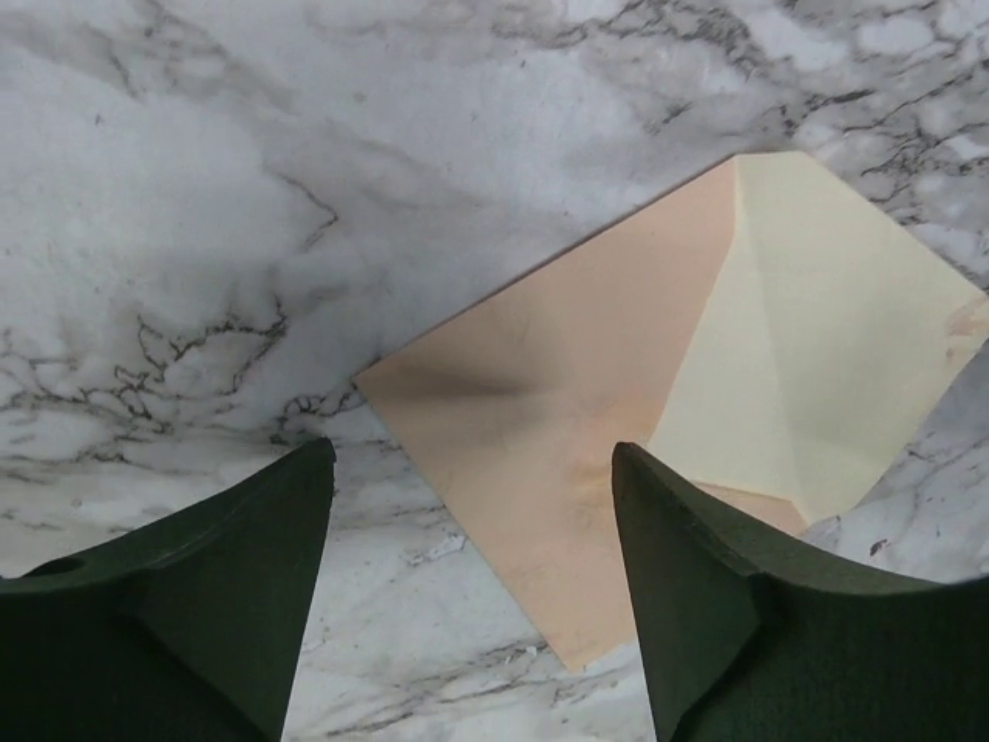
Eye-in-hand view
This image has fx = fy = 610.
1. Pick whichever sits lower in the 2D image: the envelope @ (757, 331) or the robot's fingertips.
the robot's fingertips
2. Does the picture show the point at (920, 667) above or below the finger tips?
below
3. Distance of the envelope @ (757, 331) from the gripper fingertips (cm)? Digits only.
9.9
